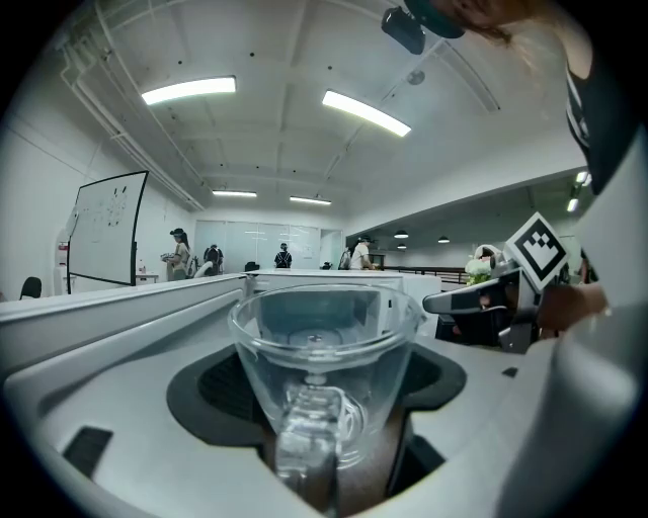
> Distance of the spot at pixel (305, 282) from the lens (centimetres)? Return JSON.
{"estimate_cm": 30.2}
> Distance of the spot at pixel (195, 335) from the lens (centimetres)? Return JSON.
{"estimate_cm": 13.5}
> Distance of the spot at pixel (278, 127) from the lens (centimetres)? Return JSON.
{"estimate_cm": 261.3}
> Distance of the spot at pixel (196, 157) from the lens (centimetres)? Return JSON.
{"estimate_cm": 301.4}
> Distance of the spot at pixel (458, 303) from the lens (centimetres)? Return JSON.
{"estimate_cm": 13.8}
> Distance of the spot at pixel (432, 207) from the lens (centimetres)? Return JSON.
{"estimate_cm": 266.8}
